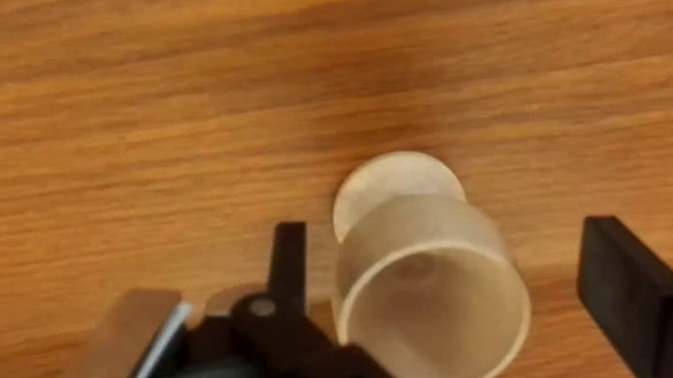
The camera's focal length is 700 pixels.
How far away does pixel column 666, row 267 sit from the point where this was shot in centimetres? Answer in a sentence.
The depth is 14.6 centimeters.
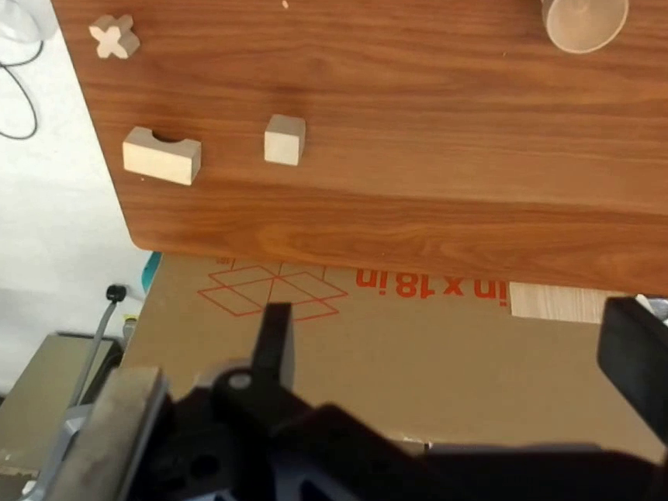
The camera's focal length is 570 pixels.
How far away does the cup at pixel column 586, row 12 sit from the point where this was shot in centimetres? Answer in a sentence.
The depth is 34.4 centimeters.
